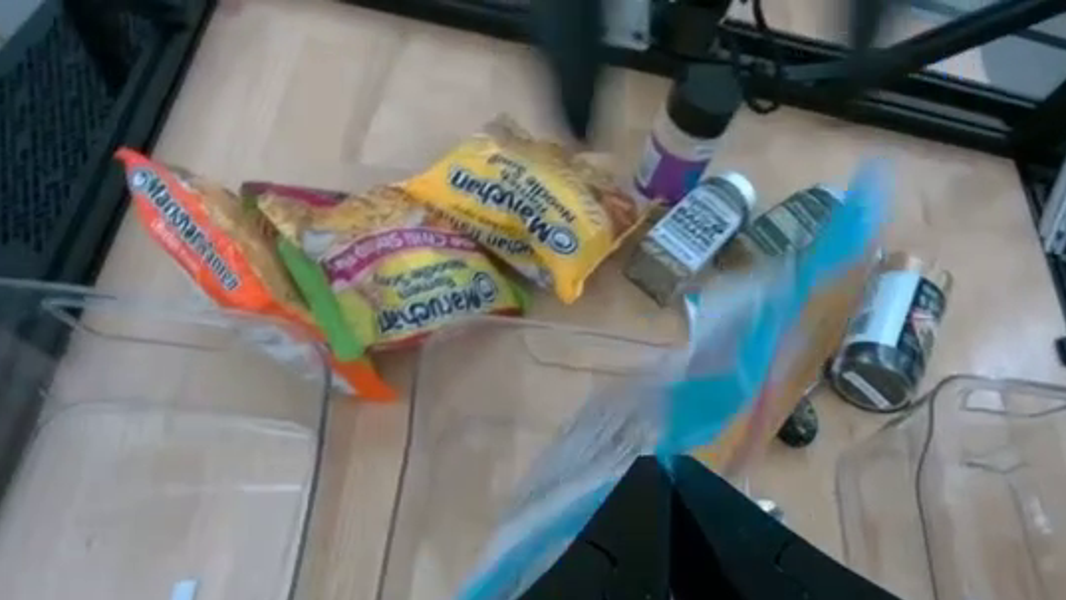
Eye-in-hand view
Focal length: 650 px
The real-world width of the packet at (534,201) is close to 4.6 inches.
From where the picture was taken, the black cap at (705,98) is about 15.7 inches away.
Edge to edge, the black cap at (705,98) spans 1.6 inches.
